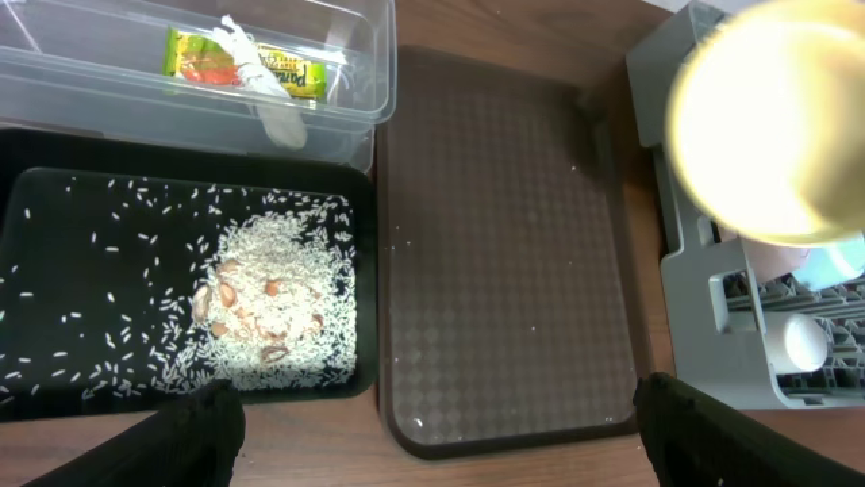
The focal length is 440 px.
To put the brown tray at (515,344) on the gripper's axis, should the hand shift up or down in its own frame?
down
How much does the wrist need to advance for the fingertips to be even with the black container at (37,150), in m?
0.233
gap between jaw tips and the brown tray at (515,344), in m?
0.344
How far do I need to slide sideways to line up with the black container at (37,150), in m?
0.282 left
